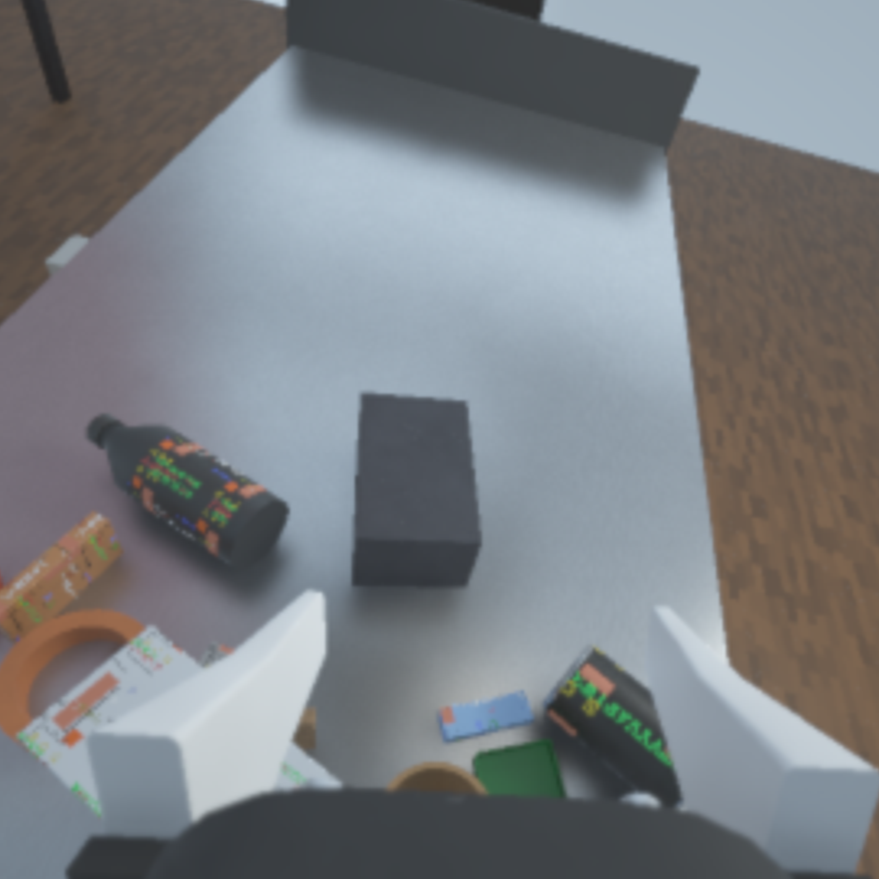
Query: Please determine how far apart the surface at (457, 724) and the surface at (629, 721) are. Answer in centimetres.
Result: About 13 cm
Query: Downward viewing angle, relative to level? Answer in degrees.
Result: About 46 deg
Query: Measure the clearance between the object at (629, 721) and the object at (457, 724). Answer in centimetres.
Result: About 1 cm
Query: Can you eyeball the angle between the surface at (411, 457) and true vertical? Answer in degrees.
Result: About 90 deg
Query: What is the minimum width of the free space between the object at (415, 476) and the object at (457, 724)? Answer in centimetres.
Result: About 11 cm
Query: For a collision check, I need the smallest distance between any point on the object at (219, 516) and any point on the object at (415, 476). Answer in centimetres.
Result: About 6 cm
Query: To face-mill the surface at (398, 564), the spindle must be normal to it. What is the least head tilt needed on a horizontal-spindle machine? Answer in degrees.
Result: About 0 deg
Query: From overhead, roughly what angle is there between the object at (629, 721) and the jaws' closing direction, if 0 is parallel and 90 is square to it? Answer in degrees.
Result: About 37 deg
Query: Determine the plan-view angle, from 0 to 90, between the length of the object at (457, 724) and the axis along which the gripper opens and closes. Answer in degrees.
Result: About 19 deg
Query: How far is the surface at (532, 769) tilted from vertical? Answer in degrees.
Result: About 88 deg
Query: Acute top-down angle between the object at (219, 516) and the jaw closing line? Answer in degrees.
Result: About 28 deg
